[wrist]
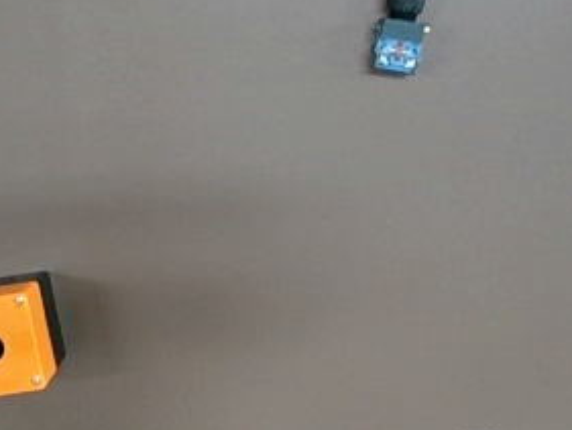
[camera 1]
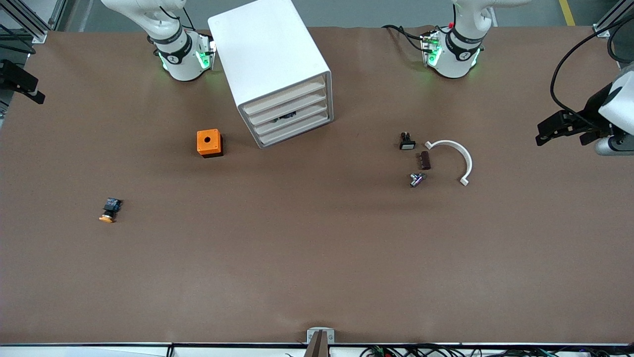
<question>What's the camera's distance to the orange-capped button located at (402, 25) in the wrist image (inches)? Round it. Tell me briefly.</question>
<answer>The depth is 23 inches.</answer>
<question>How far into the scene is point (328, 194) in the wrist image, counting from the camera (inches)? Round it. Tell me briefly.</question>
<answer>Maybe 25 inches.</answer>
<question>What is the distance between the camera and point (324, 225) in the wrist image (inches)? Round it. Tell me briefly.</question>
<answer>It's about 25 inches away.</answer>
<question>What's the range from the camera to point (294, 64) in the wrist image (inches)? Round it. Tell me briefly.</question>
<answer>About 24 inches from the camera.</answer>
